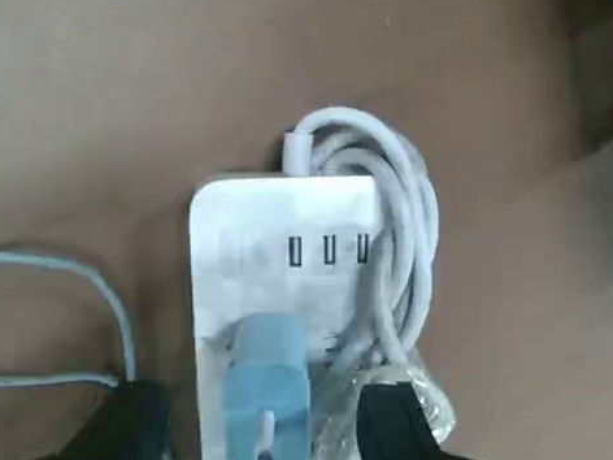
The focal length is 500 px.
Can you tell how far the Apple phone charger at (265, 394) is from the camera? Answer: 14.8 cm
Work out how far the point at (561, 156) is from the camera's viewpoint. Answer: 29.9 cm
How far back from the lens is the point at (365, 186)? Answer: 19.4 cm
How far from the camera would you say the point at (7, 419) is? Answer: 19.6 cm
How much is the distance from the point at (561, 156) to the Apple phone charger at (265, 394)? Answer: 24.1 cm
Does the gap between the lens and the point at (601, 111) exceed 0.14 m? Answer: yes
